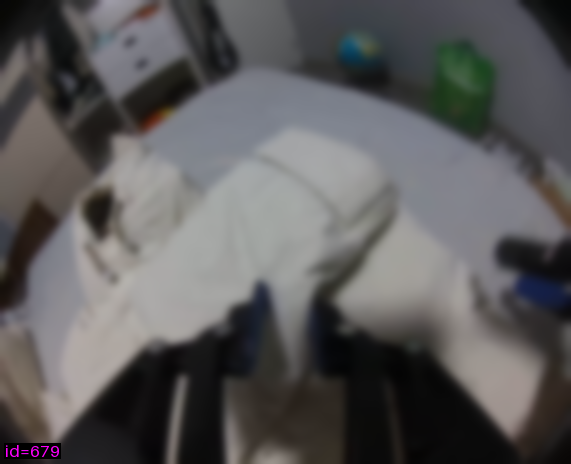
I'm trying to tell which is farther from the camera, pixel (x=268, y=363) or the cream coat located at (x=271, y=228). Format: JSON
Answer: {"answer": "cream coat located at (x=271, y=228)"}
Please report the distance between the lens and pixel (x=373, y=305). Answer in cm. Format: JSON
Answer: {"answer_cm": 12.2}
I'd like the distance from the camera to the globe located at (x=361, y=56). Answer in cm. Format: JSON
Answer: {"answer_cm": 83.3}
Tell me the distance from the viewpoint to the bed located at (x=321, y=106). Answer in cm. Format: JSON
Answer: {"answer_cm": 37.1}
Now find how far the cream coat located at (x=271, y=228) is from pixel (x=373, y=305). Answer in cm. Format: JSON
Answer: {"answer_cm": 7.7}
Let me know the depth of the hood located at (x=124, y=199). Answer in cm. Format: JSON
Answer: {"answer_cm": 21.2}
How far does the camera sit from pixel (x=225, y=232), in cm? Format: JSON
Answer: {"answer_cm": 13.3}
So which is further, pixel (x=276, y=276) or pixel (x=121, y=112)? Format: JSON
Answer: {"answer": "pixel (x=121, y=112)"}
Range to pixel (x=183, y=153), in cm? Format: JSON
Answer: {"answer_cm": 42.5}
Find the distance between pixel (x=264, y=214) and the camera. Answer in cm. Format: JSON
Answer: {"answer_cm": 12.9}
